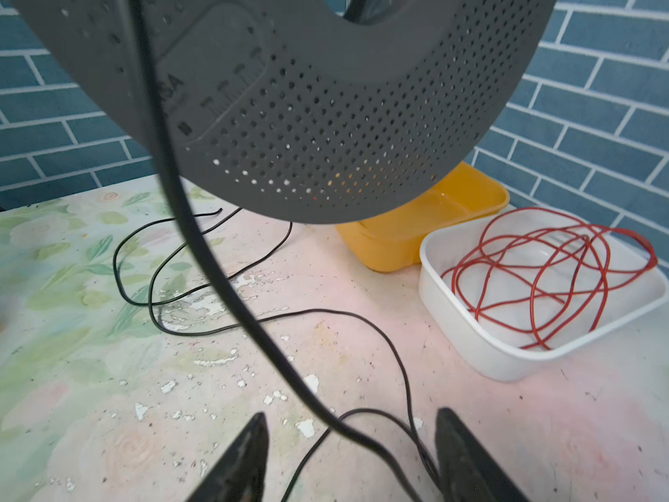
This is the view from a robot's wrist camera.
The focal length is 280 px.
The lateral correction needed for the perforated flange at 309,108 is to the left.
To line the gripper up with the perforated flange at 309,108 in its own frame, it must move nine centimetres up.
Ignoring sideways offset, the perforated flange at 309,108 is ahead of the fingertips along the gripper's pointing direction by six centimetres.
